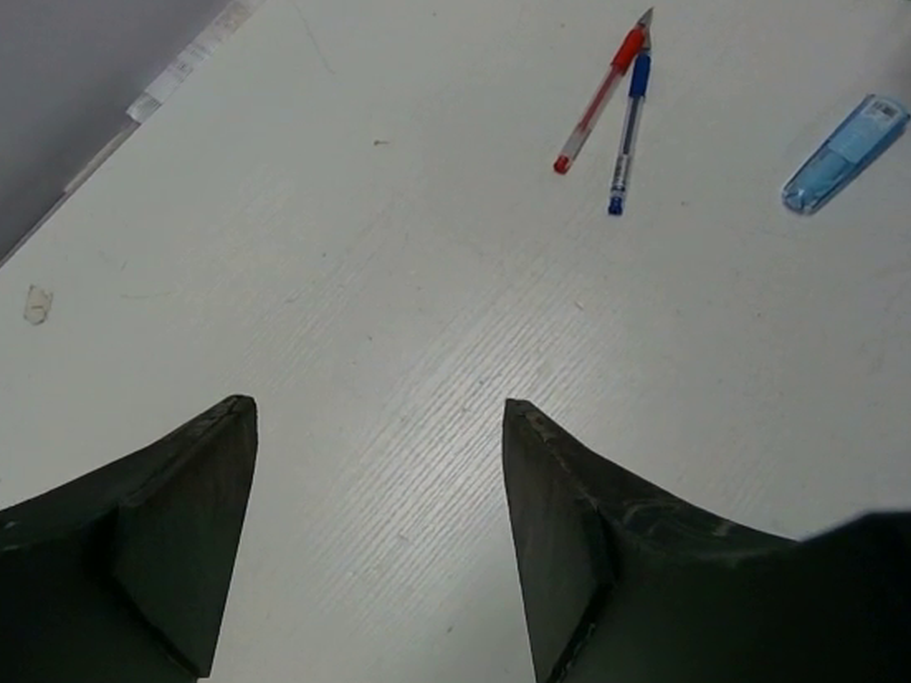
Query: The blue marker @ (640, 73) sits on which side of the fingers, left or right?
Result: Right
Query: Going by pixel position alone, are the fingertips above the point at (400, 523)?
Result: Yes
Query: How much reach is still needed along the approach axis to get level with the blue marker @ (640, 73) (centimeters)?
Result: About 31.8cm
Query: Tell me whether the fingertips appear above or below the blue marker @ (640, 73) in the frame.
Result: Below
